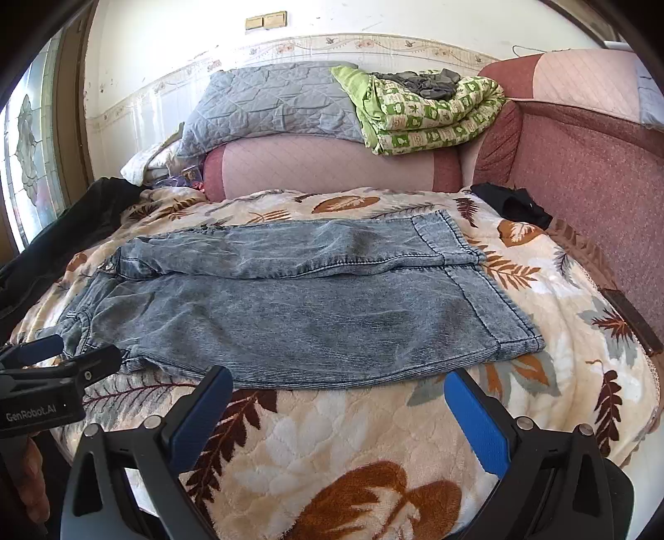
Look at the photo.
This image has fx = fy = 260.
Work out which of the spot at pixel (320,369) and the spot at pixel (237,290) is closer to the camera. spot at pixel (320,369)
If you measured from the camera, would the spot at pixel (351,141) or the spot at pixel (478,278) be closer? spot at pixel (478,278)
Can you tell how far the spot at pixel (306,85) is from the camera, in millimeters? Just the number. 558
